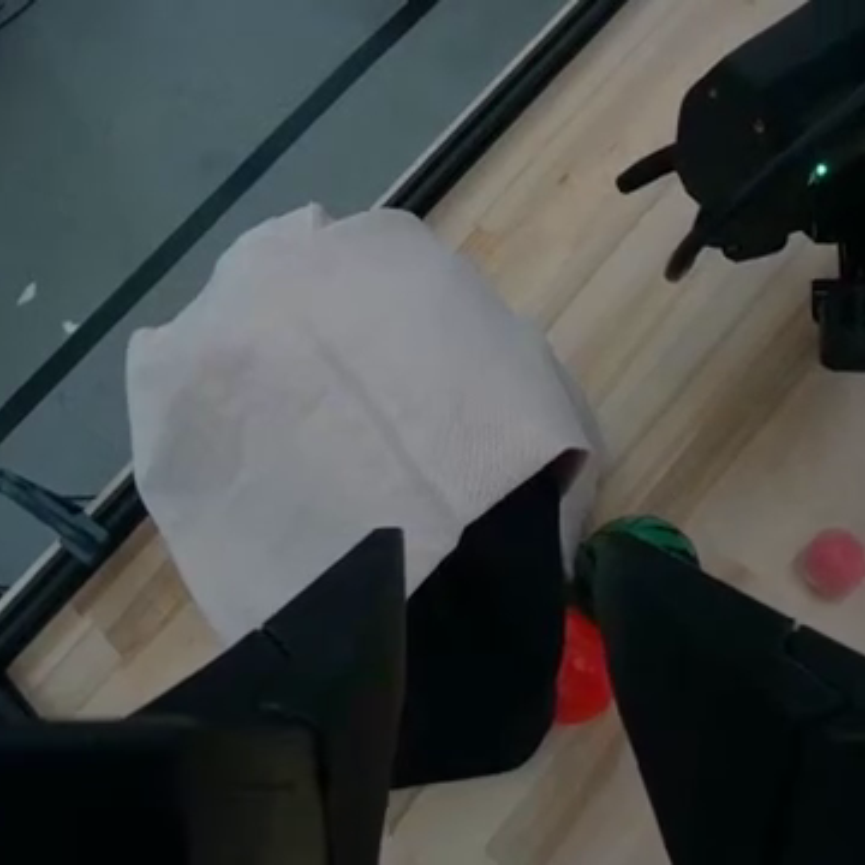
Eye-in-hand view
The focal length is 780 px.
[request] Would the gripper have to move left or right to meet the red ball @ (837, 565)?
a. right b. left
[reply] a
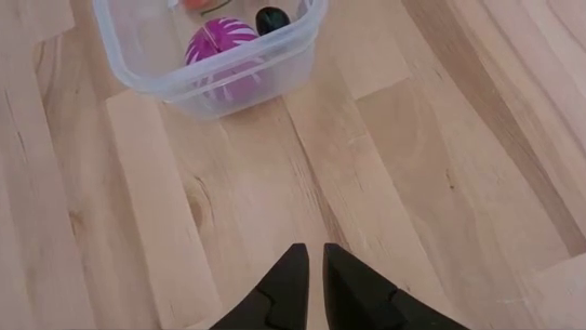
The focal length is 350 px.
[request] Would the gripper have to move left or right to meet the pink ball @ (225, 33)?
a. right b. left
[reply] b
